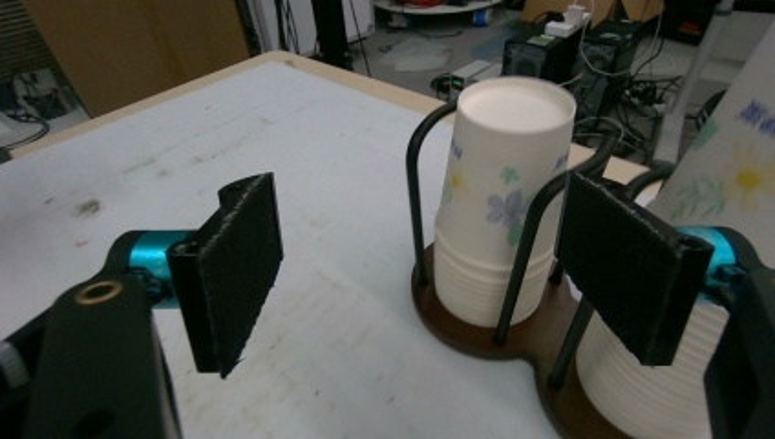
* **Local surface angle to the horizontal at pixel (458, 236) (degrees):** 85°
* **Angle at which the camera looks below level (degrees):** 42°
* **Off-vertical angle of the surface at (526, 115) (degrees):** 86°
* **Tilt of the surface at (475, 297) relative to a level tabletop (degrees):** 89°
